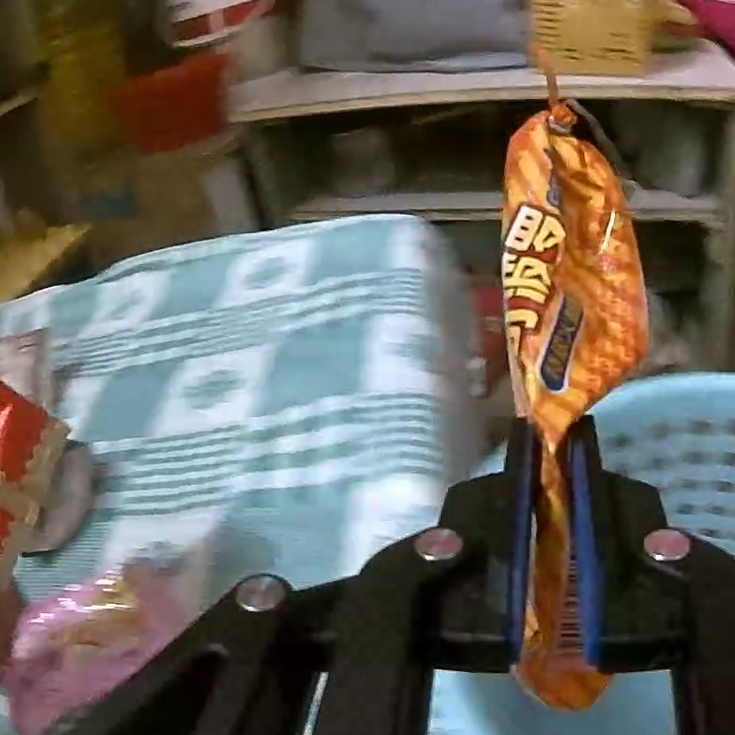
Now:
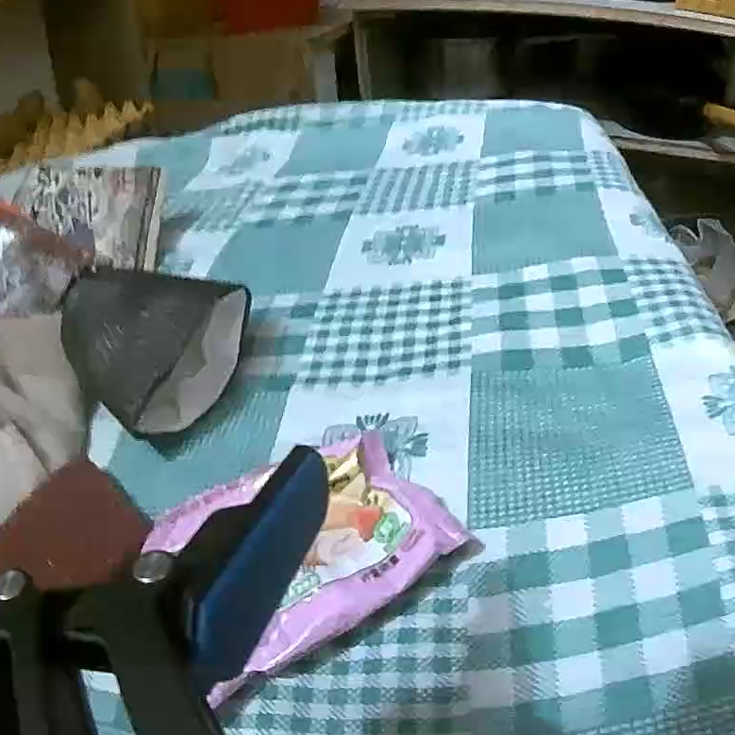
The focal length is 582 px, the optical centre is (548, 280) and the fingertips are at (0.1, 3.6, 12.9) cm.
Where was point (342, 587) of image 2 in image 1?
[104, 667]
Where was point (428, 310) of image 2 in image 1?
[213, 452]
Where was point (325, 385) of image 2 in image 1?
[137, 516]
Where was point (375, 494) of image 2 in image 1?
[140, 602]
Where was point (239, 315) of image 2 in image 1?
[80, 465]
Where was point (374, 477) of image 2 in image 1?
[141, 591]
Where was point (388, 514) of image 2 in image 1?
[145, 616]
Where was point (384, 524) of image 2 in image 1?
[142, 623]
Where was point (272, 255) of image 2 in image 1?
[126, 401]
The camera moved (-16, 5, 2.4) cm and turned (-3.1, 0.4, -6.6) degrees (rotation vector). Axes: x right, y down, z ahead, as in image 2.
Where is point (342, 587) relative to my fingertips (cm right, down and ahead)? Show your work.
Match in image 1: (104, 667)
Lens distortion: too large to triangulate
Estimated depth ≈ 15.0 cm
Right of the camera ≈ -6.2 cm
Down from the camera ≈ 9.3 cm
From the fingertips = (right, down, depth) − fingertips = (-6.2, 9.3, 15.0) − (0.1, 3.6, 12.9) = (-6.3, 5.7, 2.1) cm
Between the fingers? no
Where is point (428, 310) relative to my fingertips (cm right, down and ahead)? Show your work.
Match in image 1: (213, 452)
Lens distortion: too large to triangulate
Estimated depth ≈ 28.1 cm
Right of the camera = (x − centre x) × depth ÷ focal length = (428 − 548) × 28.1 ÷ 582 = -5.8 cm
Down from the camera = (y − centre y) × depth ÷ focal length = (310 − 280) × 28.1 ÷ 582 = 1.4 cm
From the fingertips = (right, down, depth) − fingertips = (-5.8, 1.4, 28.1) − (0.1, 3.6, 12.9) = (-5.9, -2.2, 15.2) cm
Between the fingers? no
